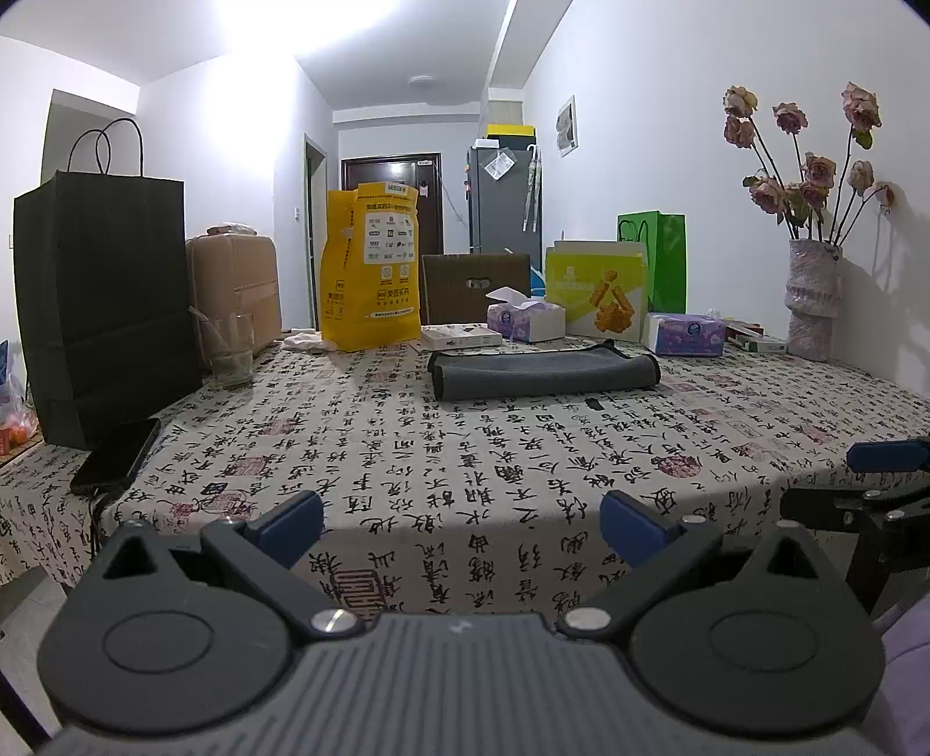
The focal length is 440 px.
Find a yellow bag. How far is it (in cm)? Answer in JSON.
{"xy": [369, 284], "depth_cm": 75.7}
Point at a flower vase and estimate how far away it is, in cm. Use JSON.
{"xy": [812, 292], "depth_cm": 62.6}
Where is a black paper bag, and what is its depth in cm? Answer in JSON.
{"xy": [104, 229], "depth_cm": 36.0}
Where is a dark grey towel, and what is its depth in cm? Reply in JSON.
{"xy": [596, 368], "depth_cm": 52.8}
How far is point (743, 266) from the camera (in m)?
1.019
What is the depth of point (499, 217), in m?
3.284
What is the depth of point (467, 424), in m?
0.443
